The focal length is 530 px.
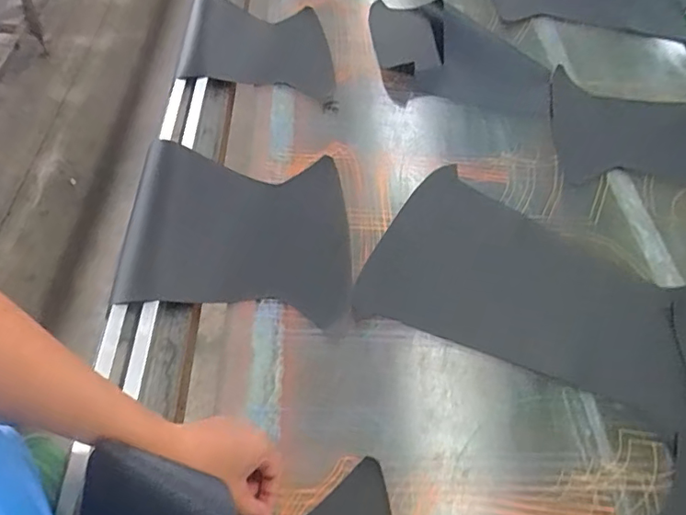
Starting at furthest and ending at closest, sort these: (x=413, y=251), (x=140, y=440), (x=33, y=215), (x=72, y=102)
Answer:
(x=72, y=102), (x=33, y=215), (x=413, y=251), (x=140, y=440)

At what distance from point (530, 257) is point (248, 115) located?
52.0 cm

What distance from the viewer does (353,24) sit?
106.1 cm

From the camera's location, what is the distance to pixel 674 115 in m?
0.90

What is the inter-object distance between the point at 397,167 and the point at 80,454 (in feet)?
1.84

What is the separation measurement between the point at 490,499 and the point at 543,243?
370 millimetres

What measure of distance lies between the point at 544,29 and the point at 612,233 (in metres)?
0.56

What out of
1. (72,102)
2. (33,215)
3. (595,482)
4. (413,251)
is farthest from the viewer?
(72,102)

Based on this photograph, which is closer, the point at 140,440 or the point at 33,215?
the point at 140,440

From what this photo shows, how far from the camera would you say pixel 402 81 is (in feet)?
3.14

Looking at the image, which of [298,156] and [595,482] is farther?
[298,156]

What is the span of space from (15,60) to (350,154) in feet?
5.45

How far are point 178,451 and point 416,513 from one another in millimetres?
239

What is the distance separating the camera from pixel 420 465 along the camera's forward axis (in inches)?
21.62

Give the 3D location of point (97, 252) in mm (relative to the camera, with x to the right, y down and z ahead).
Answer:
(-748, -15, 1629)

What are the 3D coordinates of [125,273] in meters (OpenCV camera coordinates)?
(-0.319, 0.024, 0.782)

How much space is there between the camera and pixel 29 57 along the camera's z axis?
190.2cm

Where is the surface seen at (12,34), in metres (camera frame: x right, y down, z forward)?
(-1.181, -0.797, 1.906)

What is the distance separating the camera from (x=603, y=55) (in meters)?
1.15

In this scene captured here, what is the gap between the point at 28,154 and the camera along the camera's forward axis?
175.5cm

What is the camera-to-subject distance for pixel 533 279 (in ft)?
2.42

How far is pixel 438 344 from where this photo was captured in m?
0.63

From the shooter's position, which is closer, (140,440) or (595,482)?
(140,440)
